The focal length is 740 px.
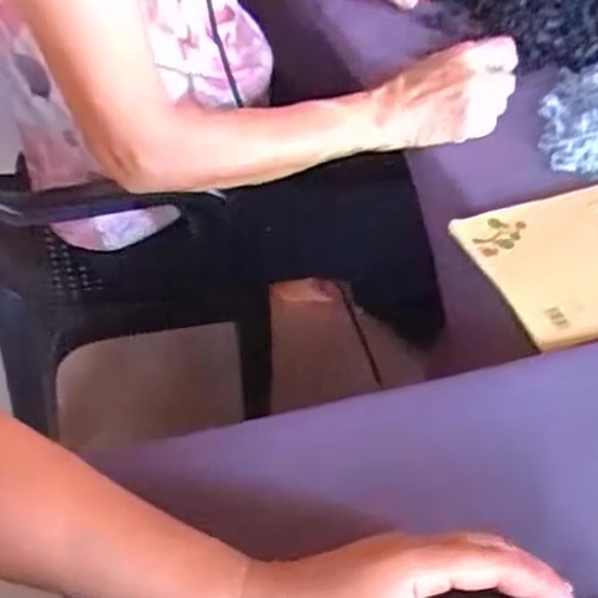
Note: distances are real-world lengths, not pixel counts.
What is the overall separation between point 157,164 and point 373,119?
200mm

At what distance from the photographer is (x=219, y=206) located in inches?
30.59

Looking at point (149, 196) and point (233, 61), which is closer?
point (149, 196)

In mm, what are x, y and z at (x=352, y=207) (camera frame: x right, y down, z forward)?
(51, -88, 817)

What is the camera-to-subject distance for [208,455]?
0.449 m

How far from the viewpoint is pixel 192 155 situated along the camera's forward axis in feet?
2.003

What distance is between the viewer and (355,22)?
0.897 metres

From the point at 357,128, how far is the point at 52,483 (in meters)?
0.454

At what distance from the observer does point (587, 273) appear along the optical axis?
0.582m

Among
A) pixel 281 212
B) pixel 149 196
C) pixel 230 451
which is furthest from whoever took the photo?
pixel 281 212

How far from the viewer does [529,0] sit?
0.874 metres

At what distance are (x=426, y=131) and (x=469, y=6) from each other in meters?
0.235

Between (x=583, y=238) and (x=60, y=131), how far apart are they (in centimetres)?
48.8

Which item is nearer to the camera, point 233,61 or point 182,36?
point 182,36

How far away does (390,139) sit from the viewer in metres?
0.705

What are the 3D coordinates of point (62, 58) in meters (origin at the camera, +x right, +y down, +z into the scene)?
(-0.181, -0.174, 0.589)

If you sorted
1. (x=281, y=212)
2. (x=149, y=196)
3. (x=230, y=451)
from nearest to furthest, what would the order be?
(x=230, y=451) < (x=149, y=196) < (x=281, y=212)

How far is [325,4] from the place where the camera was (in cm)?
88.8

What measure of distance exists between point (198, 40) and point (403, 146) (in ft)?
0.703

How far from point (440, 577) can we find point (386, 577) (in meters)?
0.024

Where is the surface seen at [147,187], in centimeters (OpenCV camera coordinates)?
(-12.7, -8.7, 63.0)

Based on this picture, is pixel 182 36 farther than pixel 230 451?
Yes

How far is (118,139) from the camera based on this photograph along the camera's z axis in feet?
1.961
